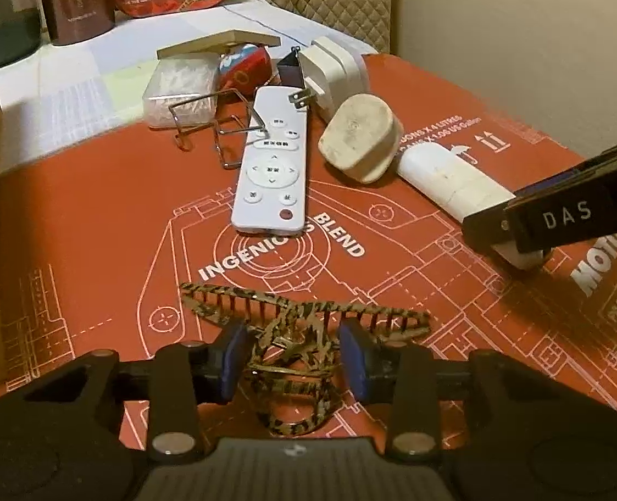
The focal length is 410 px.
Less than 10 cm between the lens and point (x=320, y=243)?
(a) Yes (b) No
b
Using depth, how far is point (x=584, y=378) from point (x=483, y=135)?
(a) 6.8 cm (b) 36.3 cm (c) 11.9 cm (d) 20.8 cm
d
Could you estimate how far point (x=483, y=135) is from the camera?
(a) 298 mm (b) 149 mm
a
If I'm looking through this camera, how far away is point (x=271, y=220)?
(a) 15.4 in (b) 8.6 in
b
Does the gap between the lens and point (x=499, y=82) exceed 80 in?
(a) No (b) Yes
a
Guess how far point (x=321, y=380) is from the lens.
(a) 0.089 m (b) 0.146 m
b
